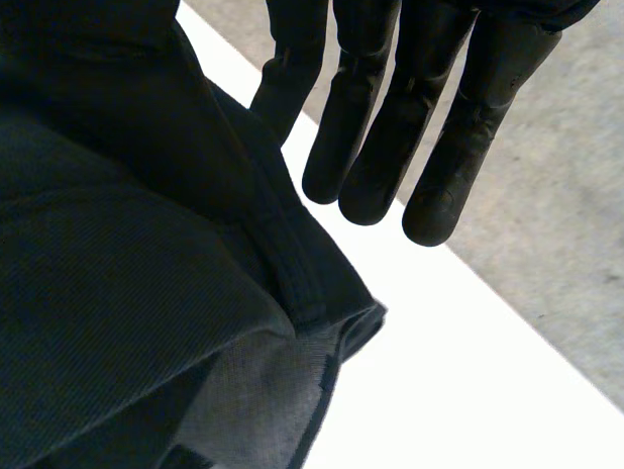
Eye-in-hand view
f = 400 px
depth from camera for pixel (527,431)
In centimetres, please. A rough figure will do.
34
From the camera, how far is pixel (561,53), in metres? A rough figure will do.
0.46
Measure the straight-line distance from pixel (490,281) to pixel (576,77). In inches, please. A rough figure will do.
10
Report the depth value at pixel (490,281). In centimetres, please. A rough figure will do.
53
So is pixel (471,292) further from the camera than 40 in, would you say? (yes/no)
No.
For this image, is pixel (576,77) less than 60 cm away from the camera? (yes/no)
Yes.
